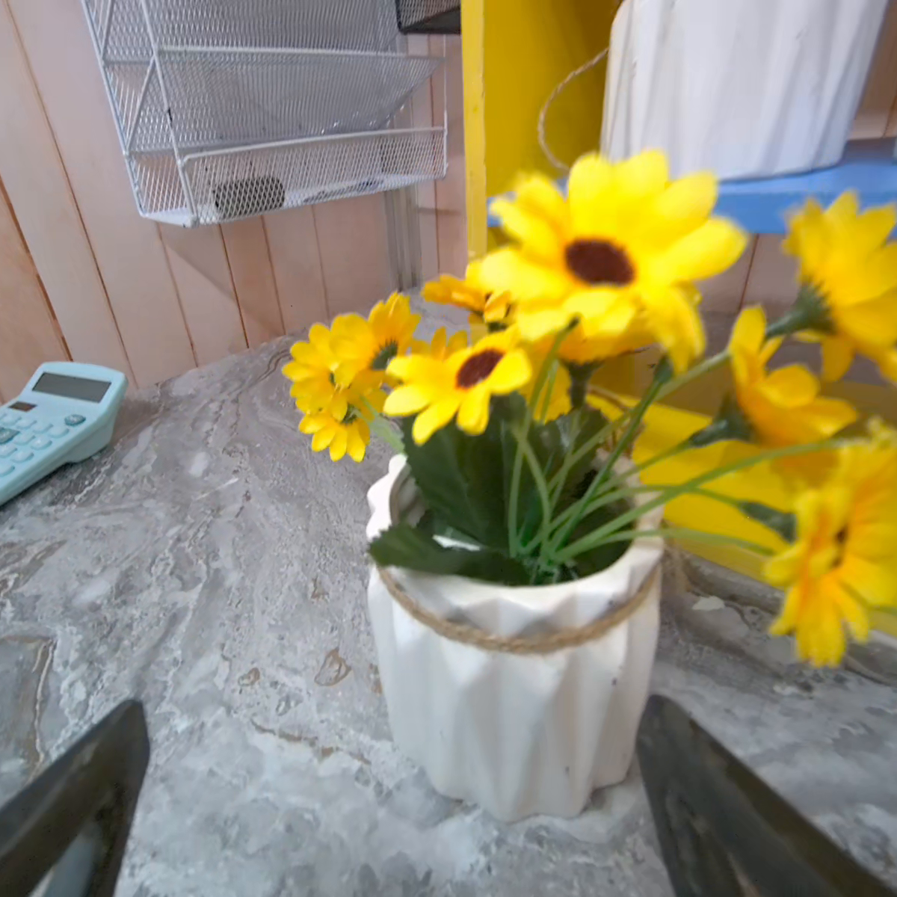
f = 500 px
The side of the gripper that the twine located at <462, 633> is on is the right.
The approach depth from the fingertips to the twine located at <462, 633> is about 2.9cm.
